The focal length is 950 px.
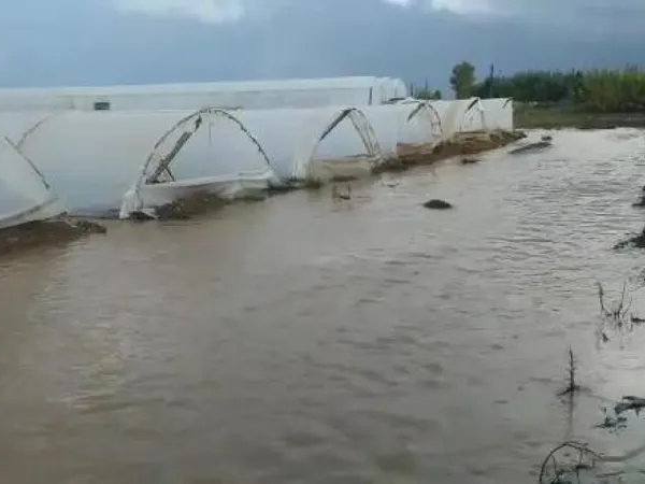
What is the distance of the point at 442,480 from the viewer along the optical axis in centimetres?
419

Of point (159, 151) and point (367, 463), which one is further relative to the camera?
point (159, 151)

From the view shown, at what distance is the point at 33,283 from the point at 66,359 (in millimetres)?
2895

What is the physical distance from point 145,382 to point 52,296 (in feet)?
9.79

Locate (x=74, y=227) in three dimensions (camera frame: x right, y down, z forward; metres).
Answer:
(-3.11, -0.18, 11.92)

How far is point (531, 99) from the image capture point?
52991 mm

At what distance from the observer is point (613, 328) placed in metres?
6.46

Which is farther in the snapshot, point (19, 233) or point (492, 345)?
point (19, 233)

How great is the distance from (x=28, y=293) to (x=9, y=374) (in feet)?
8.77

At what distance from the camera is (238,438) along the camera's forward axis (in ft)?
15.6

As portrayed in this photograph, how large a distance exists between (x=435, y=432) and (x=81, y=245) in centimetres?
723

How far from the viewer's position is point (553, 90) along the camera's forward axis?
5237cm

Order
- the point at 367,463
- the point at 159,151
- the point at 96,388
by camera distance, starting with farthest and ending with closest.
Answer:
the point at 159,151
the point at 96,388
the point at 367,463

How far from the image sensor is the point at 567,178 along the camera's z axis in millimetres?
18193

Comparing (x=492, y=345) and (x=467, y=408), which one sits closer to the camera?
(x=467, y=408)

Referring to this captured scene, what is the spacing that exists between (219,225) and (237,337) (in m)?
5.94

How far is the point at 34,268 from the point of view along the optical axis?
971cm

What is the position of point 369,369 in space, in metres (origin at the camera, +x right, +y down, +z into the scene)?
(0.29, 0.78, 5.83)

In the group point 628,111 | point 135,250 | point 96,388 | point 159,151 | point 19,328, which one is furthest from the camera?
point 628,111

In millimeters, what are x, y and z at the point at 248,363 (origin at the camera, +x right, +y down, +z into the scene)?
(-470, 773, 6076)

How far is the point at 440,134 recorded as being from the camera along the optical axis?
1008 inches

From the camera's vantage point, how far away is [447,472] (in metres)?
4.26

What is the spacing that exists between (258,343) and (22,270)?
400cm
